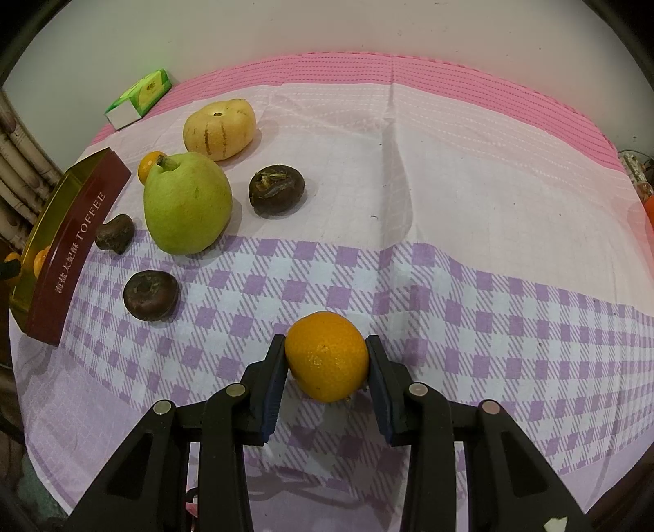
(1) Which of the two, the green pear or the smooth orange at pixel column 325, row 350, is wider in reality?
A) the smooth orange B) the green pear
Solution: B) the green pear
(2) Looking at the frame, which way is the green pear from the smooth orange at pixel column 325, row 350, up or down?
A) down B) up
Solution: B) up
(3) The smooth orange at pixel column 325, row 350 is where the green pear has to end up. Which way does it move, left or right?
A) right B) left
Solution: A) right
